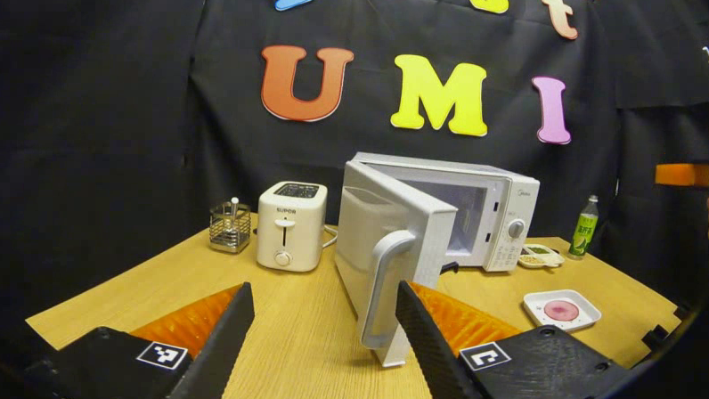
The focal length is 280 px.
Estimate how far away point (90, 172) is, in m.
0.550
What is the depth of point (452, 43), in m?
0.869
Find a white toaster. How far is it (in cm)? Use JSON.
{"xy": [291, 202], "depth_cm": 48.8}
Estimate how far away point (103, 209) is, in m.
0.593
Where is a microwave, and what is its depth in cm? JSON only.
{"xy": [430, 213], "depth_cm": 21.4}
